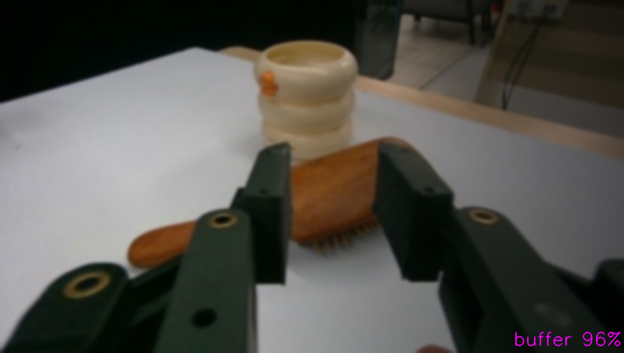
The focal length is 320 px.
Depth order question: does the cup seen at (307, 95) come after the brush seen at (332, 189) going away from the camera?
Yes.
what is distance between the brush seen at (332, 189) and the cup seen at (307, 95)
10.6 centimeters.
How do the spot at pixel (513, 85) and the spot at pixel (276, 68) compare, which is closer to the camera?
The spot at pixel (276, 68).
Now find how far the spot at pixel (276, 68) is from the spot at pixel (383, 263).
19.4 centimeters.
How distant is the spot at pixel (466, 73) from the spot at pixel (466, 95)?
41.2 centimeters.
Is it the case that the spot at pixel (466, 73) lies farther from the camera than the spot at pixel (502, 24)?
Yes.
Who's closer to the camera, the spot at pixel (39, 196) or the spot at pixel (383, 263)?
The spot at pixel (383, 263).
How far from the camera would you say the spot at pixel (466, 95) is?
216.3 centimeters.
